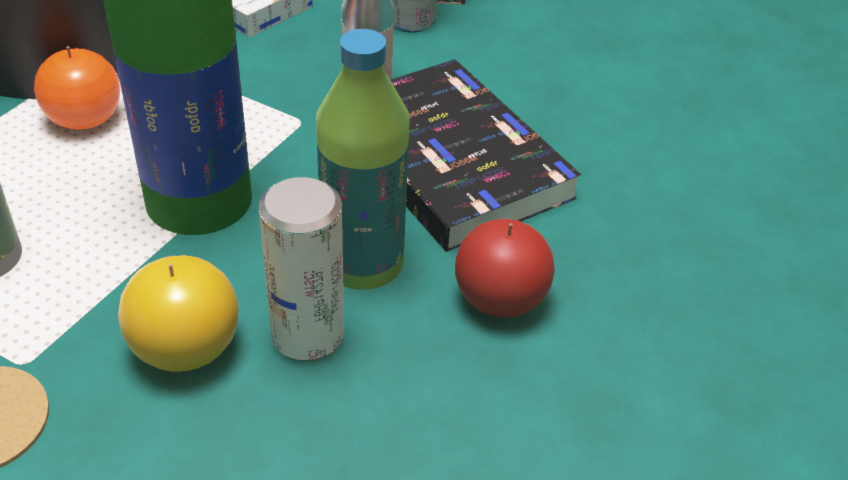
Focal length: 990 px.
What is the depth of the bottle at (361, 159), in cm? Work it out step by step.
Real size: about 6.2 cm
Opposite edges: (318, 159), (407, 159)
Size in the image = 407 - 318 = 89 px
Distance from the camera = focal length * real size / size in the image = 990 * 6.2 / 89 = 69.0 cm
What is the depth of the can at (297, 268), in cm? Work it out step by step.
Real size: about 5.1 cm
Opposite edges: (265, 269), (342, 268)
Size in the image = sqrt((342 - 265)^2 + (269 - 268)^2) = 77 px
Distance from the camera = focal length * real size / size in the image = 990 * 5.1 / 77 = 65.6 cm
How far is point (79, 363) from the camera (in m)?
0.702
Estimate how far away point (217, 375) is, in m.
0.699
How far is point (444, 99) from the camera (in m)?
0.901
